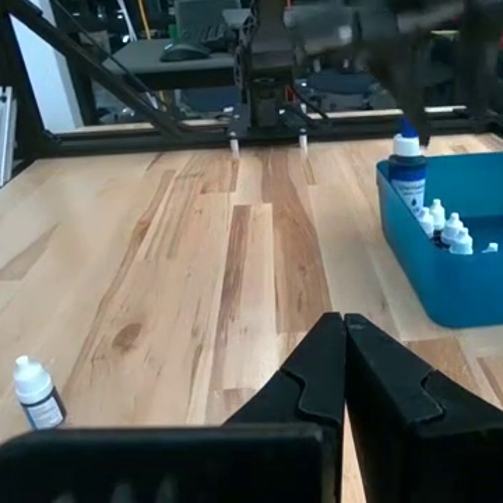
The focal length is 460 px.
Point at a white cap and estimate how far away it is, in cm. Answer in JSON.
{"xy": [34, 384], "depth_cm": 24.9}
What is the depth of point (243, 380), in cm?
29.2
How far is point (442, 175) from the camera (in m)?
0.45
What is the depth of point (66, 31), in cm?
66.2
